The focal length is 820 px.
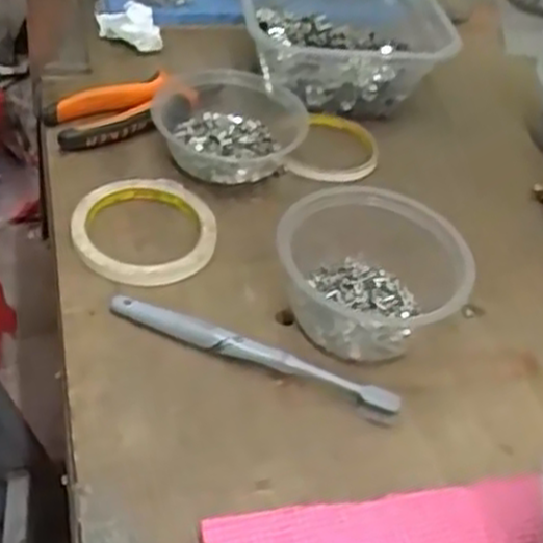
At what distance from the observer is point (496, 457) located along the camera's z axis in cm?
47.2

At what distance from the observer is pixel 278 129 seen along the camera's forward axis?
64.7cm

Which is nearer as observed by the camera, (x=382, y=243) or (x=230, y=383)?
(x=230, y=383)

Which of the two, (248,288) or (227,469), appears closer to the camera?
(227,469)

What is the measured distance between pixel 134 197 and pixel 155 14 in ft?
0.769

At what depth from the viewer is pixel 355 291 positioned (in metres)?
0.531

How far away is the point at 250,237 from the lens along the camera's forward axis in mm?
563

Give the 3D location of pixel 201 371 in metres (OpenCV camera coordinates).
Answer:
(-0.041, 0.058, 0.483)

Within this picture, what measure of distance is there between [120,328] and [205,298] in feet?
0.208

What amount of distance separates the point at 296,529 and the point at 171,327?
14.4cm

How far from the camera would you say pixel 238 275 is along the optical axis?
1.766 ft

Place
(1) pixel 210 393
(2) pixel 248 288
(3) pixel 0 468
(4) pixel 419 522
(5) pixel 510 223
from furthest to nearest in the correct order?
(3) pixel 0 468 → (5) pixel 510 223 → (2) pixel 248 288 → (1) pixel 210 393 → (4) pixel 419 522

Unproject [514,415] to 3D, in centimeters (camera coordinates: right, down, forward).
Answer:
(14.2, 8.4, 49.5)

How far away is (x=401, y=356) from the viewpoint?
0.509m

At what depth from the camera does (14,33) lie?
1605 mm

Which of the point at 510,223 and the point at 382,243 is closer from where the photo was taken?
the point at 382,243

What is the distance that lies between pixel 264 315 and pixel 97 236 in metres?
0.124

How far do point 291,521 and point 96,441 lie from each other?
0.111 meters

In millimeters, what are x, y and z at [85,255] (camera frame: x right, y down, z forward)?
(-120, -10, 526)

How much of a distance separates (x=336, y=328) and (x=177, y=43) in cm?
38.1

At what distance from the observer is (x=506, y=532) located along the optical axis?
42.7cm

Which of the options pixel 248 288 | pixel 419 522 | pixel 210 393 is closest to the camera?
pixel 419 522

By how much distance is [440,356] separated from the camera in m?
0.523
